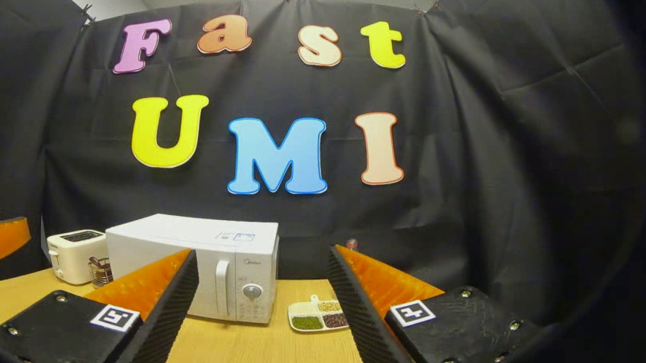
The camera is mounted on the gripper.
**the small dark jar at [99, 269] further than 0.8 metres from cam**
nope

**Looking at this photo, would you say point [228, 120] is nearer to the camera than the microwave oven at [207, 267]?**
nope

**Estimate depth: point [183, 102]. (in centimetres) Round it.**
Maybe 79 centimetres.

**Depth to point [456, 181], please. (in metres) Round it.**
0.90 metres or so.

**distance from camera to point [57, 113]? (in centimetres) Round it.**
Around 64 centimetres.

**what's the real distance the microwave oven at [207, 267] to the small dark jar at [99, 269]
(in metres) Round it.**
The distance is about 0.32 metres.

